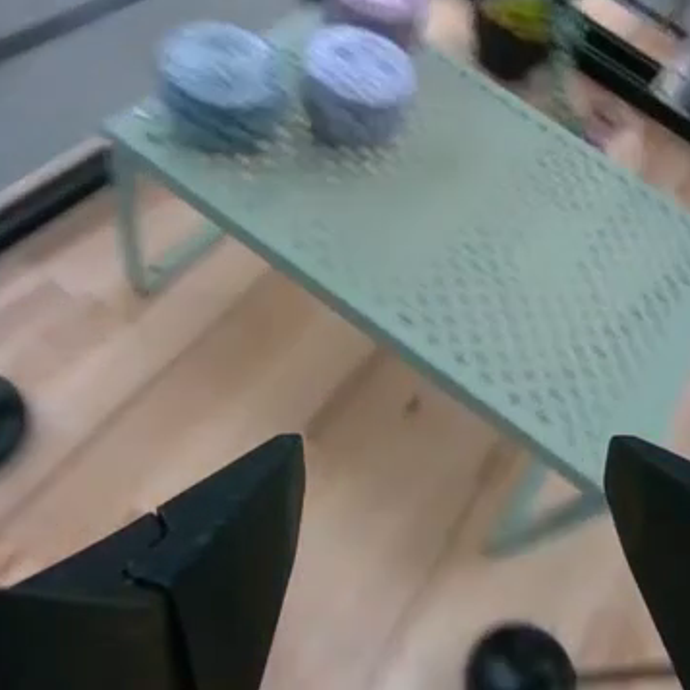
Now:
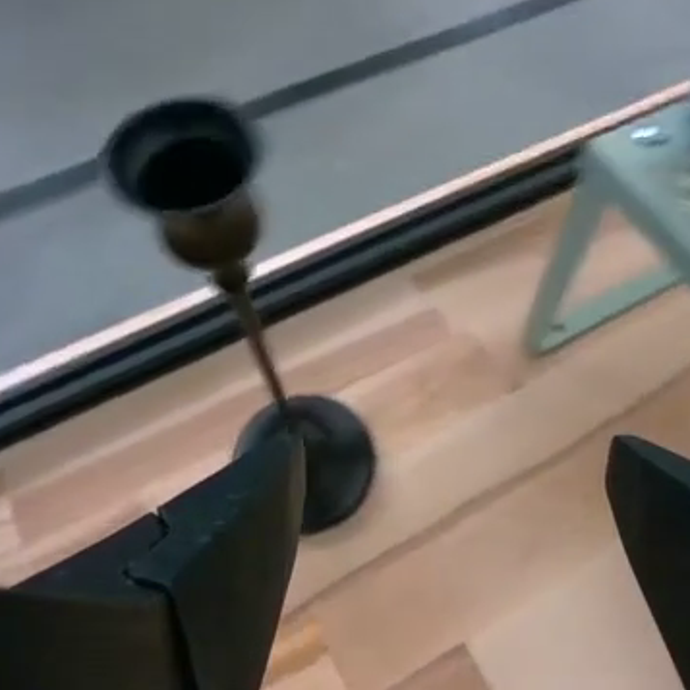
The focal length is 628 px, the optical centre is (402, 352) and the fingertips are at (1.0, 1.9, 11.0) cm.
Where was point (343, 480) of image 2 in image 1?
out of view
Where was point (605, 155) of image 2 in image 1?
[117, 130]
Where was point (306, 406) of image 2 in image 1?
out of view
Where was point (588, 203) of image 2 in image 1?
[125, 168]
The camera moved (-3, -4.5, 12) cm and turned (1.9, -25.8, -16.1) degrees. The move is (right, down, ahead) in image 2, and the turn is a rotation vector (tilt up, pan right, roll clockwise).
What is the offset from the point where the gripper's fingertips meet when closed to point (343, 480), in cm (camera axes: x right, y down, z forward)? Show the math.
Match in image 1: out of view, so can't triangulate
Depth by eye ~ 28.8 cm
Right of the camera = (x - centre x) * depth / focal length = (343 - 402) * 28.8 / 628 = -2.7 cm
Down from the camera = (y - centre y) * depth / focal length = (480 - 352) * 28.8 / 628 = 5.9 cm
Offset = (right, down, depth) - fingertips = (-2.7, 5.9, 28.8) - (1.0, 1.9, 11.0) = (-3.7, 4.0, 17.8) cm
Between the fingers? no
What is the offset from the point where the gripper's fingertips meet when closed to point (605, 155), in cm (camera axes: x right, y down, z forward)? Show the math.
Match in image 1: (117, 130)
Lens distortion: small
Without the rotation = (117, 130) rotated by (-1.9, 25.8, 16.1) degrees = (478, 141)
Parallax in x = 478 - 605 = -127 px
Pixels from centre = 478 - 402 = 76 px
Depth = (focal length * move right - pixels from centre * move ahead) / parallax = (628 * (-3) - 76 * 12) / (-127) = (-1884 - 912) / (-127) = -2796 / (-127) = 22.0 cm
Right of the camera = (x - centre x) * depth / focal length = (605 - 402) * 22.0 / 628 = 7.1 cm
Down from the camera = (y - centre y) * depth / focal length = (155 - 352) * 22.0 / 628 = -6.9 cm
Offset = (right, down, depth) - fingertips = (7.1, -6.9, 22.0) - (1.0, 1.9, 11.0) = (6.1, -8.8, 11.0) cm
Between the fingers? no
